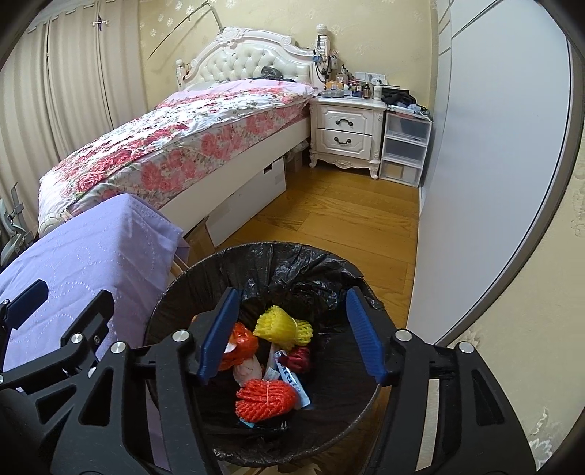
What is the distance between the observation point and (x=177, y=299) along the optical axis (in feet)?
0.853

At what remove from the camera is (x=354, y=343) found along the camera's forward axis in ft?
0.799

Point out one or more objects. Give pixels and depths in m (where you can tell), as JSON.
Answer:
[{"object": "white wardrobe", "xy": [494, 164]}, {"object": "orange wrapper", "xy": [243, 345], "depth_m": 0.258}, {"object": "red foam net", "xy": [265, 402]}, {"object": "yellow foam net", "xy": [282, 327]}, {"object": "black liner", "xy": [293, 263], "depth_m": 0.297}]

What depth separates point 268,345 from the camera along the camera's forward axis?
1.000 feet

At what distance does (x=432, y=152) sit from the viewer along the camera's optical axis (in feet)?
4.148

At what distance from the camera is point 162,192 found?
0.673m

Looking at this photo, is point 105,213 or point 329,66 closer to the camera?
point 105,213

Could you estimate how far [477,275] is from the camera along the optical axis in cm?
29.7

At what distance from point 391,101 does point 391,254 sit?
3.398 feet

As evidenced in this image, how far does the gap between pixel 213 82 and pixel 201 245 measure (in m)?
1.875

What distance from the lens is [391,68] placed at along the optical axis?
1.291 m

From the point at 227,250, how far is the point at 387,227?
1.059 metres

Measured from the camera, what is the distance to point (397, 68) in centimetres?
126.9

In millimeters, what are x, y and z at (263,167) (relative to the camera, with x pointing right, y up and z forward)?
(-169, 379, 1210)

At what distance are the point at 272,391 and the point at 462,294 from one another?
0.385 m

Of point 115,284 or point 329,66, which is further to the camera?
point 329,66

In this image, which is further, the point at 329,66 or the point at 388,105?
the point at 329,66

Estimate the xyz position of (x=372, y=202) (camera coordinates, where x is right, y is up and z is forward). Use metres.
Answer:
(0.498, 0.210, 1.348)
